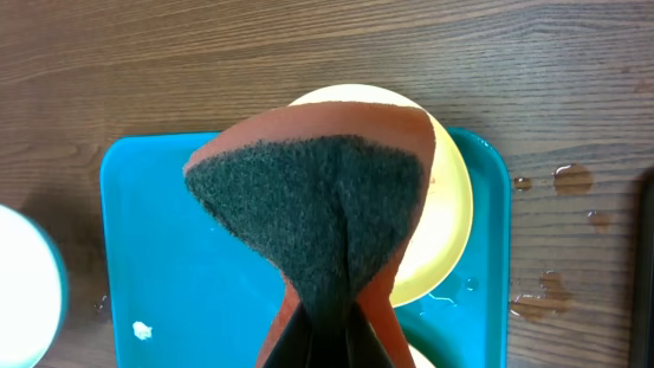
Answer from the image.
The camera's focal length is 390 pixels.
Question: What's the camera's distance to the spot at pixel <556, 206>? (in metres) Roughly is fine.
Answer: About 0.28 metres.

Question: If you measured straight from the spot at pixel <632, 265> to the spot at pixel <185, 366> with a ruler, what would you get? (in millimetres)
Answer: About 432 millimetres.

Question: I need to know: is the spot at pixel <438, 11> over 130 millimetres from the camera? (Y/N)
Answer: Y.

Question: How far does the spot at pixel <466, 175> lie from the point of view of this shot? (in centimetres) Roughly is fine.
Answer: About 27 centimetres.

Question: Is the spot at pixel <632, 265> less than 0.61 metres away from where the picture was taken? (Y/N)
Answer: Y.

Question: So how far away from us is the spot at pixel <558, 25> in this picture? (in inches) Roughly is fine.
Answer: About 11 inches.

